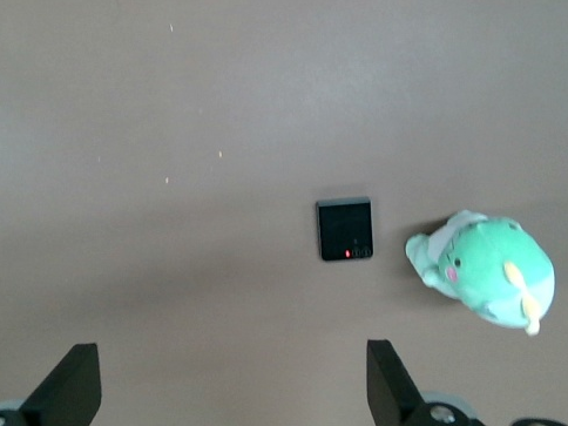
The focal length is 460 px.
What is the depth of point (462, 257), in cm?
46.6
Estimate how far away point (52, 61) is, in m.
0.604
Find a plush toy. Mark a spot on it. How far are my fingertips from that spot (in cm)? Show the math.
Where the fingertips would meet: pixel (233, 350), depth: about 16.4 cm
Plush toy: pixel (480, 259), depth: about 45.1 cm
Ahead = object depth - fingertip depth = 45.1 - 16.4 = 28.7 cm
Right of the fingertips: about 22.8 cm
Down from the fingertips: about 1.5 cm
Total distance = sqrt(ahead^2 + right^2 + down^2) = sqrt(28.7^2 + 22.8^2 + 1.5^2) = 36.7 cm
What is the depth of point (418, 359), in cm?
64.0
